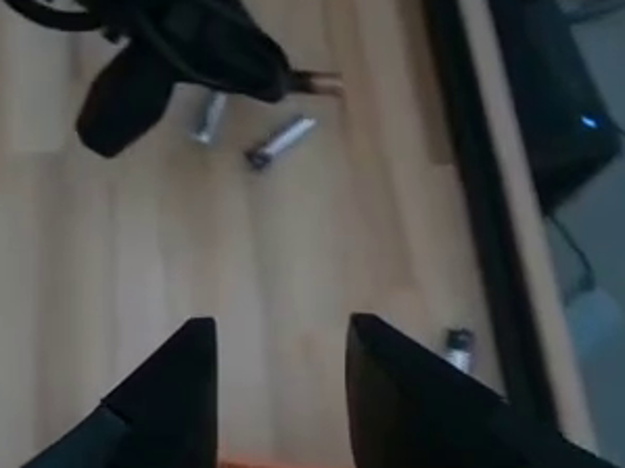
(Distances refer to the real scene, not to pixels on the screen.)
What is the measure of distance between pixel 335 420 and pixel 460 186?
0.534 ft

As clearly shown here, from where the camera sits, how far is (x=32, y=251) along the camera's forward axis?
421 mm

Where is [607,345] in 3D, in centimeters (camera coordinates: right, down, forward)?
(48.7, 18.8, 124.2)

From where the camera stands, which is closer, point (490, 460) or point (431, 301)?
point (490, 460)

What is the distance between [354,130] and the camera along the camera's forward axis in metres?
0.453

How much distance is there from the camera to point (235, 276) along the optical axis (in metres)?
0.422

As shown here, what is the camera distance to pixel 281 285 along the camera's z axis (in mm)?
421

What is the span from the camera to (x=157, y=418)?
70 mm

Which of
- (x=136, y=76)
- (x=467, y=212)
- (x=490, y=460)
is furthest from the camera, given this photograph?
(x=467, y=212)

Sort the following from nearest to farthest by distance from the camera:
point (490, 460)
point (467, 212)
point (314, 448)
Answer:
point (490, 460) < point (314, 448) < point (467, 212)

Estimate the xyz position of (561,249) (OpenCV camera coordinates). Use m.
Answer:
(0.429, 0.027, 1.288)

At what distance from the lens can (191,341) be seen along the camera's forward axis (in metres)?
0.094

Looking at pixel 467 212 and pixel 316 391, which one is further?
pixel 467 212

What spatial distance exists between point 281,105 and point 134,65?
0.154 m

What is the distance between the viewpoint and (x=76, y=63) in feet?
1.517

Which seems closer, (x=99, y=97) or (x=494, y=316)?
(x=99, y=97)

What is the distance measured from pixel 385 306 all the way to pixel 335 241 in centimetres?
4.9

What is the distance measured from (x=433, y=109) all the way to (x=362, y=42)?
0.221 feet

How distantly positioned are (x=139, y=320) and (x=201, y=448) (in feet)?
1.130

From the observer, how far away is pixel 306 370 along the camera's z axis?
407 mm

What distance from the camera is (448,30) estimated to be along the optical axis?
0.462 m

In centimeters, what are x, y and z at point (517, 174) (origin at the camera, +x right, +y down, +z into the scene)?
(12.1, -3.6, 43.6)

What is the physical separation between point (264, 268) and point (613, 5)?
1287 millimetres
